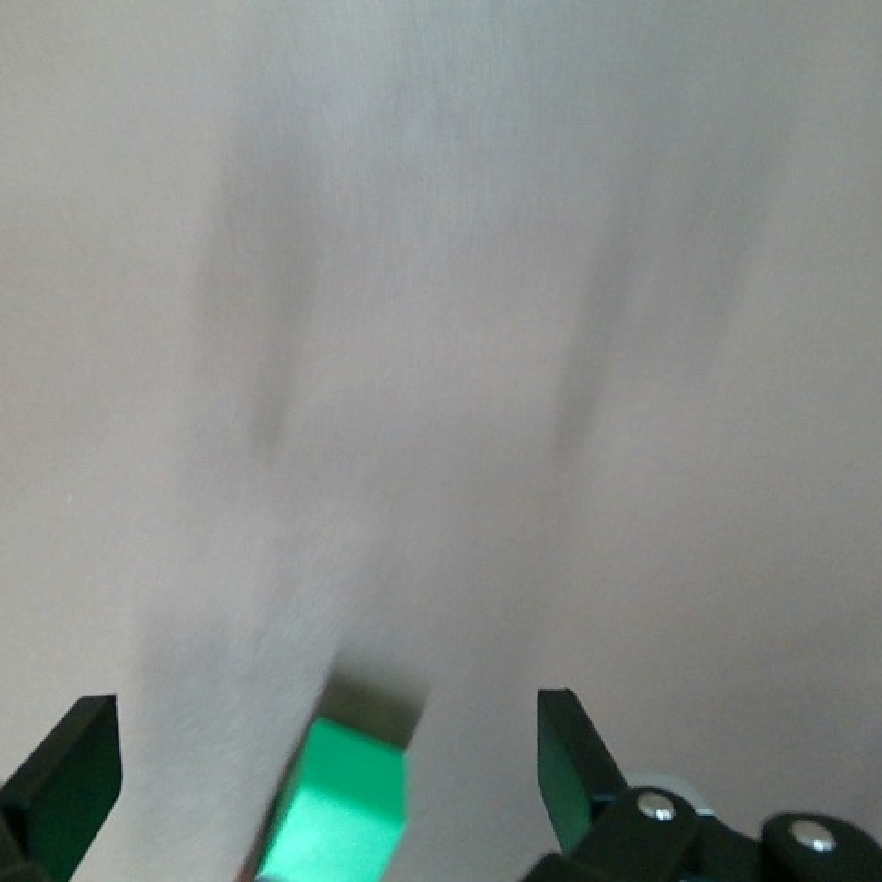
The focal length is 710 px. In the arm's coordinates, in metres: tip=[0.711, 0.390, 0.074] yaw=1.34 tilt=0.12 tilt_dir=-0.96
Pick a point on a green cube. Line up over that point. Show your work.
Green cube: pixel (340, 818)
Where the gripper would land: (359, 574)
Offset right in the picture ~ -0.003 m
Offset up in the picture ~ -0.059 m
Picture right, in the arm's axes = (cos(yaw), sin(yaw)) = (cos(1.34), sin(1.34)) = (0.229, 0.973)
Picture up, in the arm's axes = (-sin(yaw), cos(yaw)) = (-0.973, 0.229)
Move = offset right * picture right + offset up * picture up = -0.003 * (0.229, 0.973) + (-0.059) * (-0.973, 0.229) = (0.057, -0.016) m
New position = tip + move = (0.711, 0.390) + (0.057, -0.016) = (0.768, 0.374) m
Distance to move = sqrt(0.057**2 + (-0.016)**2) = 0.059 m
Lined up before the move (within 0.02 m)? 0.059 >= 0.02, so no
